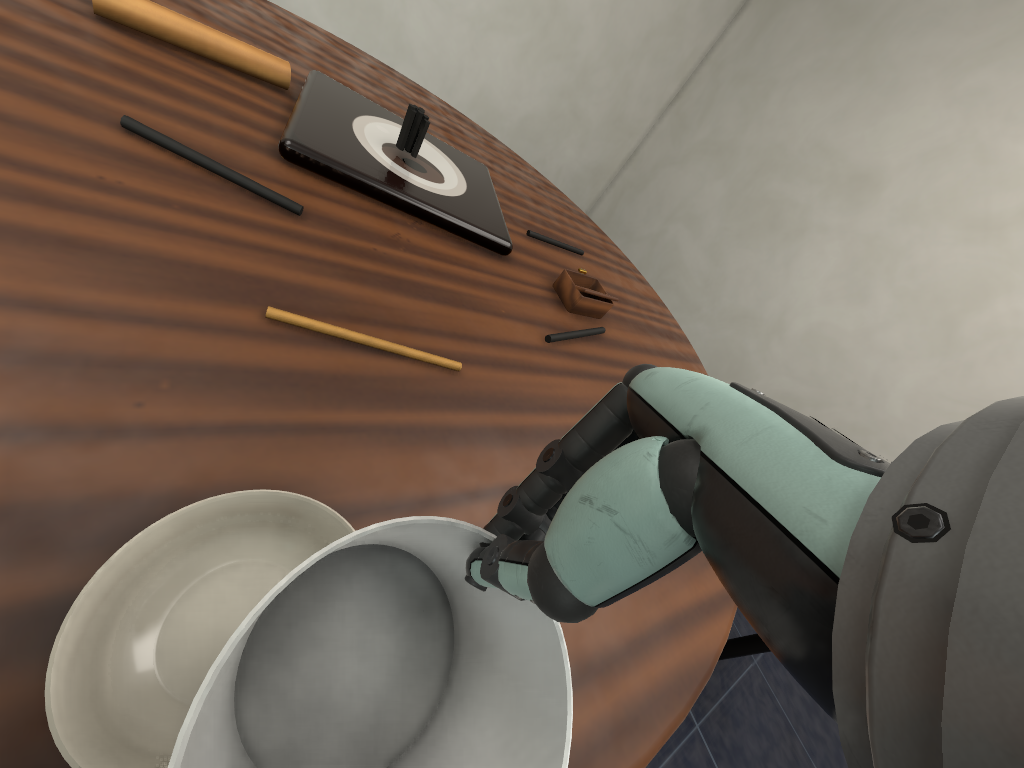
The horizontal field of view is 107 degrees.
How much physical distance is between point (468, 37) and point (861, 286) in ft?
8.505

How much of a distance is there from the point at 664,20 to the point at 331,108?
301.2 cm

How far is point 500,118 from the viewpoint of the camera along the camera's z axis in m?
2.623

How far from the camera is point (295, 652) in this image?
0.515 feet

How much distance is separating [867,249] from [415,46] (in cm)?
271.4

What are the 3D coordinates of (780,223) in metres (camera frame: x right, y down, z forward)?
(1.663, -0.994, 2.379)

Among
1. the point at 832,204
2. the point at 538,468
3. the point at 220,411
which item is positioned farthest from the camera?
the point at 832,204

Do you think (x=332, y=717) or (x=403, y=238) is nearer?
(x=332, y=717)

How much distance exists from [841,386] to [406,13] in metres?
3.093

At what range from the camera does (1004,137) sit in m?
1.718

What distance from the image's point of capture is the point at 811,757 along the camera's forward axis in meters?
1.278

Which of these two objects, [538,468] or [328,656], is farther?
[328,656]

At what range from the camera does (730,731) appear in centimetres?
117.2

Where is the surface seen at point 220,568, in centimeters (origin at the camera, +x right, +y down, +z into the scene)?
(-15.8, 10.0, 20.9)

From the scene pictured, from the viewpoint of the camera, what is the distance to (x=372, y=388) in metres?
0.342

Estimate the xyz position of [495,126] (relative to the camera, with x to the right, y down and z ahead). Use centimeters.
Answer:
(-11.4, -178.0, 265.4)

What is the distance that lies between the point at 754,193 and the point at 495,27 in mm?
1880

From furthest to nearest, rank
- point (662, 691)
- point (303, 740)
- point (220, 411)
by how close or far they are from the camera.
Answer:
point (662, 691) > point (220, 411) > point (303, 740)

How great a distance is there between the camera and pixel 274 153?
18.66 inches

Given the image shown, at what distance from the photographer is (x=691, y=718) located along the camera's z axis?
1.128 meters

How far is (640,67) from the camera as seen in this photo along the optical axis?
8.786ft

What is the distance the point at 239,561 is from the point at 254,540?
1.2 cm

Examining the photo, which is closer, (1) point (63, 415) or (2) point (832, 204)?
(1) point (63, 415)
